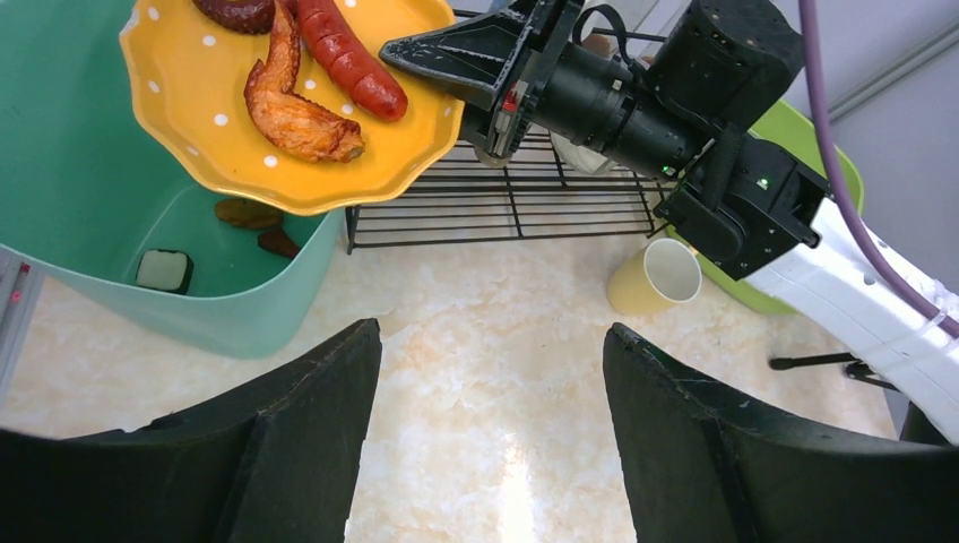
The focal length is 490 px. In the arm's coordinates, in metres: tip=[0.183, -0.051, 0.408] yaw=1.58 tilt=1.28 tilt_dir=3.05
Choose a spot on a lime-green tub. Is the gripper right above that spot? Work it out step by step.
Lime-green tub: at (101, 198)
Spot straight below the gripper: (363, 432)
Gap right in the image: about -0.247 m
Gap up in the image: about 0.180 m
Image right, in the arm's axes = (cos(yaw), sin(yaw)) = (cos(1.58), sin(1.58)) = (-0.009, 1.000)
Image up, in the arm's axes = (-sin(yaw), cos(yaw)) = (-1.000, -0.009)
Move = gap right * image right + gap up * image up = -0.247 * (-0.009, 1.000) + 0.180 * (-1.000, -0.009) = (-0.178, -0.249) m
Goal = tip + move = (0.183, -0.051) + (-0.178, -0.249) = (0.005, -0.300) m
Length of the move = sqrt((-0.178)^2 + (-0.249)^2) = 0.306 m
Lined up (within 0.02 m)? 0.306 >= 0.02, so no
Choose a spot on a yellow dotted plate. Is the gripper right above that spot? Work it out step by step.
Yellow dotted plate: at (191, 59)
Spot straight below the gripper: (363, 432)
Gap right in the image: about -0.140 m
Gap up in the image: about 0.181 m
Image right, in the arm's axes = (cos(yaw), sin(yaw)) = (cos(1.58), sin(1.58)) = (-0.009, 1.000)
Image up, in the arm's axes = (-sin(yaw), cos(yaw)) = (-1.000, -0.009)
Move = gap right * image right + gap up * image up = -0.140 * (-0.009, 1.000) + 0.181 * (-1.000, -0.009) = (-0.180, -0.142) m
Goal = tip + move = (0.183, -0.051) + (-0.180, -0.142) = (0.003, -0.193) m
Length of the move = sqrt((-0.180)^2 + (-0.142)^2) = 0.229 m
Lined up (within 0.02 m)? 0.229 >= 0.02, so no
